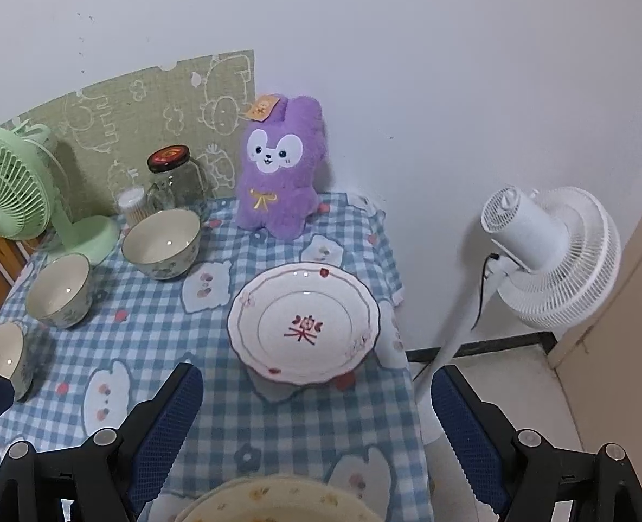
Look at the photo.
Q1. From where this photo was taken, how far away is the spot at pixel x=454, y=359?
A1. The spot at pixel x=454, y=359 sits about 115.8 cm away.

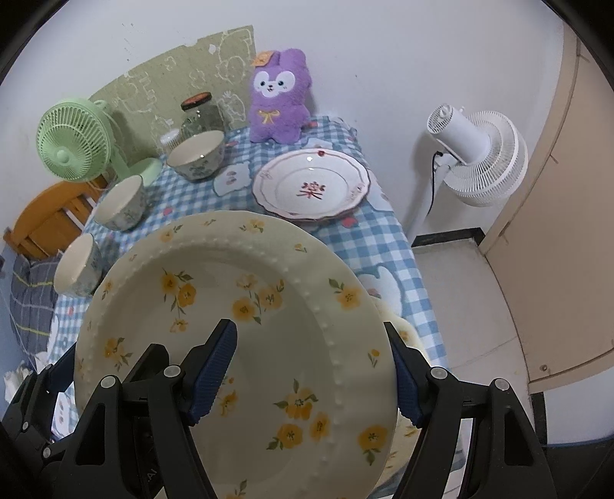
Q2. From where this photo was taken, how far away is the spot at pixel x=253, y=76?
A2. The spot at pixel x=253, y=76 sits about 38.0 cm away.

